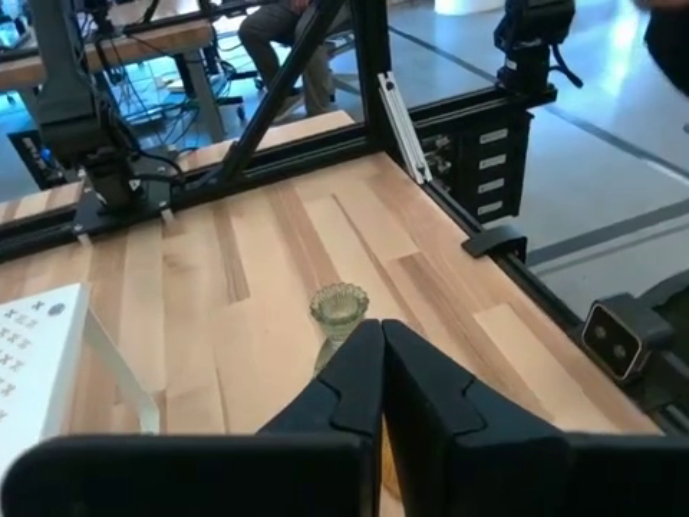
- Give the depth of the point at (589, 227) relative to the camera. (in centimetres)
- 175 centimetres
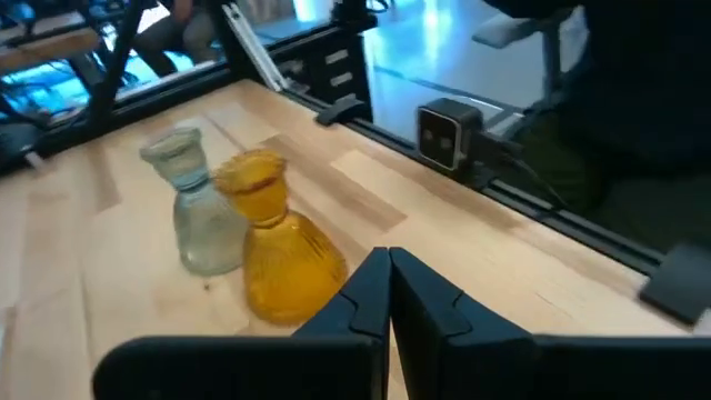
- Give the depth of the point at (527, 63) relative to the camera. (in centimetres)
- 248 centimetres
